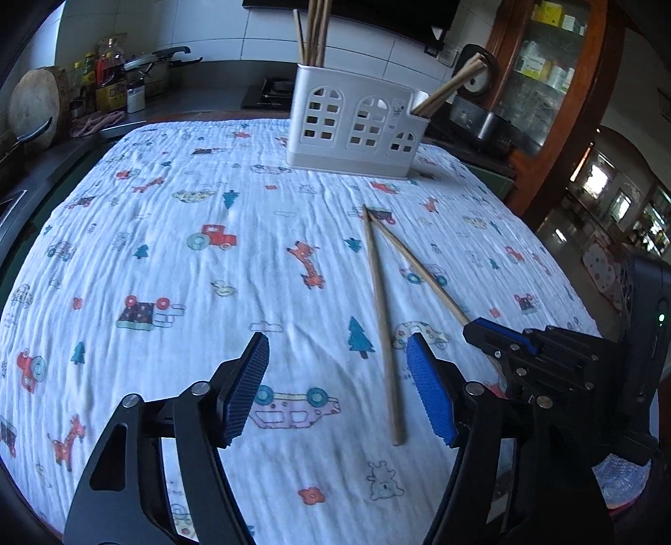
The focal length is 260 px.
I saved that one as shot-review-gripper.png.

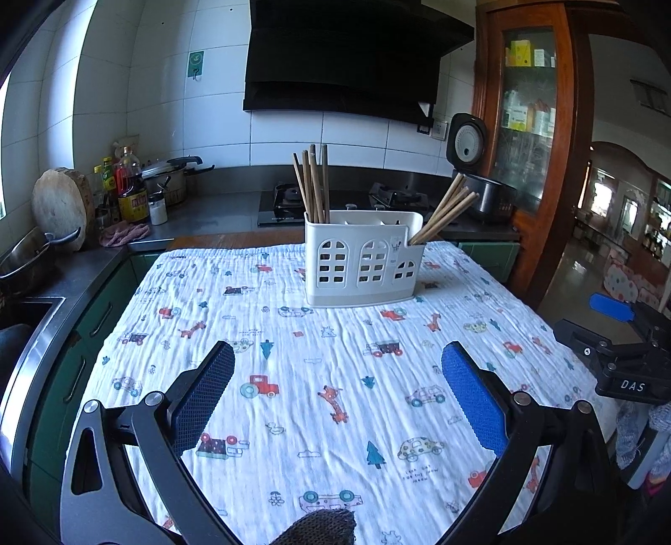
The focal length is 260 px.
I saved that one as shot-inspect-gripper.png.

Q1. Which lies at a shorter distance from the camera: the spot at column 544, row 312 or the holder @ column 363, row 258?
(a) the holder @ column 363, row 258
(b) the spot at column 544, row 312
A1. a

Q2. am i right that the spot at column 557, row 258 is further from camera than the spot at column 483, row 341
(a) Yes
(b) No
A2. a

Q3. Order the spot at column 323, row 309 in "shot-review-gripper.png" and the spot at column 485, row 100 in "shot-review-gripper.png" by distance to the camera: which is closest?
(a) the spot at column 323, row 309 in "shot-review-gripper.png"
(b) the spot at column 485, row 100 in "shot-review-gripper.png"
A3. a

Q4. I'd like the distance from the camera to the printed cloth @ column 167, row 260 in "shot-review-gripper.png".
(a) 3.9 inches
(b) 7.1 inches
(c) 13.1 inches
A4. b

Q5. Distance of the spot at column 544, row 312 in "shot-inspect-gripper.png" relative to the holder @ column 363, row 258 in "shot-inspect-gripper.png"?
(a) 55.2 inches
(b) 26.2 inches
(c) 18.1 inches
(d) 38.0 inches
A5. a

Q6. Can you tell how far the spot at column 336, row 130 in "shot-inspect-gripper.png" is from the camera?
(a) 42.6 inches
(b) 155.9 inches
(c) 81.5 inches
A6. a

